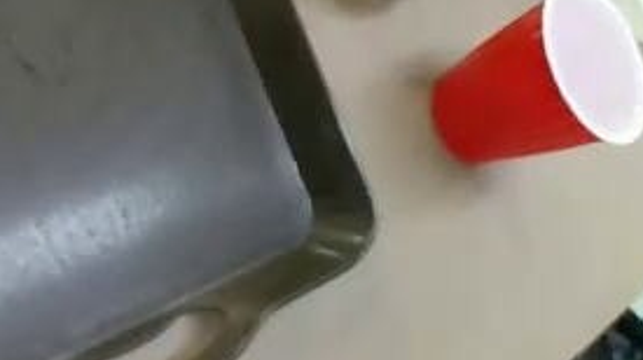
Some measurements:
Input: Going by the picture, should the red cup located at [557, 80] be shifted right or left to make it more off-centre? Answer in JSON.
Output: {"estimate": "right"}
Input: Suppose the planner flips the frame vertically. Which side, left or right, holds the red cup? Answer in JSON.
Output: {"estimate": "right"}
